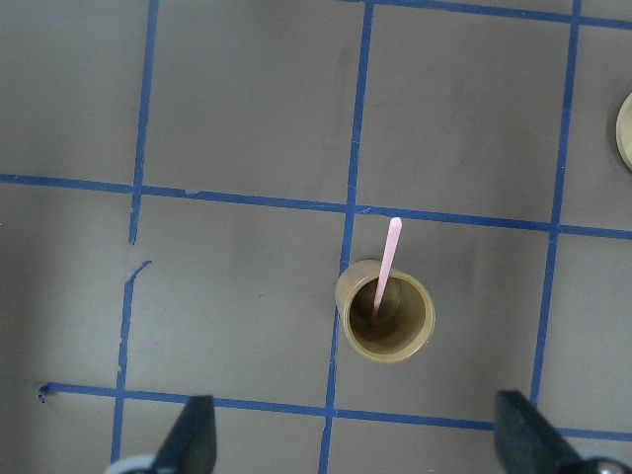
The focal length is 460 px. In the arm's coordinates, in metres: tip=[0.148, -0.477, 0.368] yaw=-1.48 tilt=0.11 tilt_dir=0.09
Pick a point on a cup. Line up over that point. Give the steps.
Cup: at (391, 338)
Spot straight below the gripper: (329, 293)
Error right in the picture: about 0.060 m
Error up in the picture: about -0.039 m
Picture right, in the arm's axes = (cos(yaw), sin(yaw)) = (cos(-1.48), sin(-1.48)) = (0.091, -0.996)
Picture up, in the arm's axes = (-sin(yaw), cos(yaw)) = (0.996, 0.091)
Move = error right * picture right + error up * picture up = 0.060 * (0.091, -0.996) + (-0.039) * (0.996, 0.091) = (-0.033, -0.063) m
New position = tip + move = (0.148, -0.477) + (-0.033, -0.063) = (0.115, -0.540) m
Distance to move = sqrt((-0.033)^2 + (-0.063)^2) = 0.071 m
Lined up before moving (within 0.02 m)? 0.071 >= 0.02, so no
